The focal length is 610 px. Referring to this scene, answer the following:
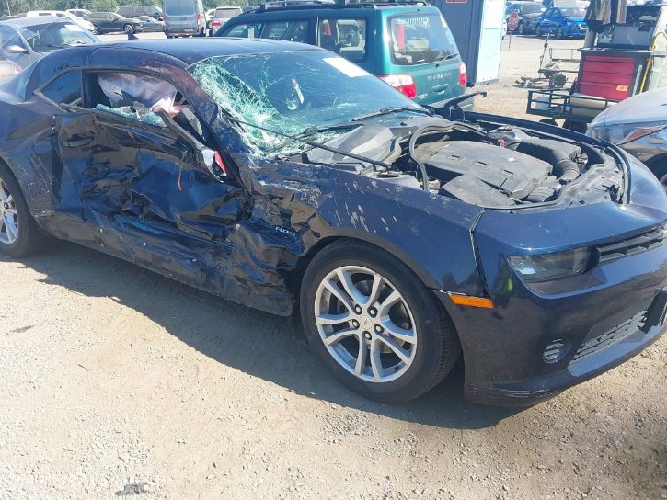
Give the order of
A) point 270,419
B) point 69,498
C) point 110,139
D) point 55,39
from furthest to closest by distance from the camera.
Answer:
point 55,39 → point 110,139 → point 270,419 → point 69,498

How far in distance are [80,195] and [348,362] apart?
224cm

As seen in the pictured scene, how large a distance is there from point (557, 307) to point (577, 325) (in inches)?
5.7

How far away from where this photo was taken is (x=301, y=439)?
8.89 ft

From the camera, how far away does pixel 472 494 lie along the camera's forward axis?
242cm

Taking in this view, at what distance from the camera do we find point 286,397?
9.82 feet

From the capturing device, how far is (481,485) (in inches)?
97.1

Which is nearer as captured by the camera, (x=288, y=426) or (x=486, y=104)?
(x=288, y=426)

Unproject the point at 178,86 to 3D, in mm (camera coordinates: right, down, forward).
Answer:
(-894, -944, 3500)

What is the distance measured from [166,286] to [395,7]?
459 centimetres

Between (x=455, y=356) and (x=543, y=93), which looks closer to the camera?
(x=455, y=356)

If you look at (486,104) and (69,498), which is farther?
(486,104)

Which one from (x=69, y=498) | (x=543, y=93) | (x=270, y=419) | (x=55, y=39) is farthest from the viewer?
(x=55, y=39)

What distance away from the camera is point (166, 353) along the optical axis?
3357 millimetres

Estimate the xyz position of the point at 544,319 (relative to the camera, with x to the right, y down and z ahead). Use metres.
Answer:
(0.84, 0.28, 2.45)

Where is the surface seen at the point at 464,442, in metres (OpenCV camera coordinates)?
(0.57, 0.85, 2.71)

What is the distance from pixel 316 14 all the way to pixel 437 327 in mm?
5744

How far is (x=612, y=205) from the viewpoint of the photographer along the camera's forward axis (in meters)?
2.80

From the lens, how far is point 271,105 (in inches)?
140

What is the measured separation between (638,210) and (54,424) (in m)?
2.88

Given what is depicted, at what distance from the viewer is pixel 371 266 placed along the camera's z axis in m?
2.75

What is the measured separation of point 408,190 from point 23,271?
124 inches

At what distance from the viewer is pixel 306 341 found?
3.49m
